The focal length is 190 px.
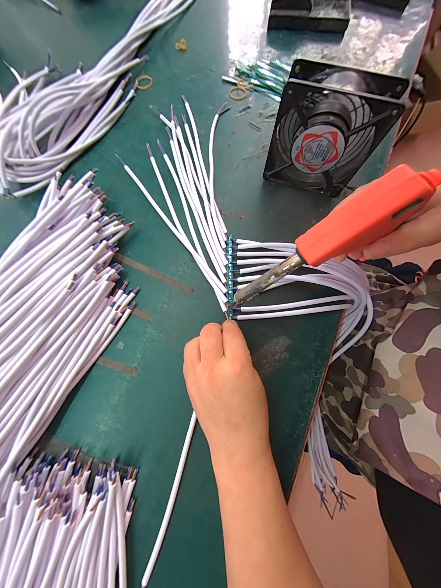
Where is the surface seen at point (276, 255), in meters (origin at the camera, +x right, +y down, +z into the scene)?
(0.081, -0.056, 0.268)

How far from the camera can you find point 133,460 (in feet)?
0.709

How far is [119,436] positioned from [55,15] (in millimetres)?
891

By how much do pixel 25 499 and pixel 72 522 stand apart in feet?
0.167

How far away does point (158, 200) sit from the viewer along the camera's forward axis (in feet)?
0.976

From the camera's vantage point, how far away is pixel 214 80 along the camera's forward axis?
0.357 meters

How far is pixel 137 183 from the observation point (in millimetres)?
305

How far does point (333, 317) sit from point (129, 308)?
0.275 m

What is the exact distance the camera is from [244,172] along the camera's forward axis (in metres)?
0.307

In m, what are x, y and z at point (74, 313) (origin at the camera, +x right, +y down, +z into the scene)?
(-0.182, 0.024, 0.233)

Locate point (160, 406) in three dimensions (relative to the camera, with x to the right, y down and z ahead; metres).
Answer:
(-0.074, 0.138, 0.228)

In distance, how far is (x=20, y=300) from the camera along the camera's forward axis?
0.219m

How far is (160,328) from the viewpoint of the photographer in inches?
9.84

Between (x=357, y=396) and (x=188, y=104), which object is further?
(x=188, y=104)

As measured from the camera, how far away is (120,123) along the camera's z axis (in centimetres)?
34.1

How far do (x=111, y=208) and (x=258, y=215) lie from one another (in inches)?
9.28

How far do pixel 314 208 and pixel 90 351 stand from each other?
0.375 m

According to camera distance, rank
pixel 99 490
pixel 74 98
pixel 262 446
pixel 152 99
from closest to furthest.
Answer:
1. pixel 262 446
2. pixel 99 490
3. pixel 74 98
4. pixel 152 99

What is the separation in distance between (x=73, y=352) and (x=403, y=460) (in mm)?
358

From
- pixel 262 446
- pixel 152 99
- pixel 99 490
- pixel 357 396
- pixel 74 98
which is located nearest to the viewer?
pixel 262 446

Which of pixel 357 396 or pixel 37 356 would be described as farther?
pixel 357 396

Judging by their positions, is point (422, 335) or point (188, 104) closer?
point (422, 335)

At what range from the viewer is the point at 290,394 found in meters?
0.229
